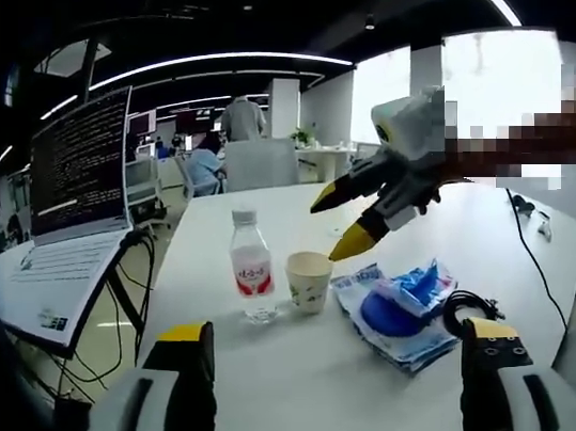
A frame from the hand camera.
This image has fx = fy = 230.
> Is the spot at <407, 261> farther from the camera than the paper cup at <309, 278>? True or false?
True
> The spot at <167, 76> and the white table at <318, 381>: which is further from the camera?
The spot at <167, 76>
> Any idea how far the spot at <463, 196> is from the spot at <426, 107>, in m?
~1.130 m
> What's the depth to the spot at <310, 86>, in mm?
~5847 mm
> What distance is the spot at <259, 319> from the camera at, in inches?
~12.4 in
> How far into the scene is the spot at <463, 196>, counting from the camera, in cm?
~94.4 cm
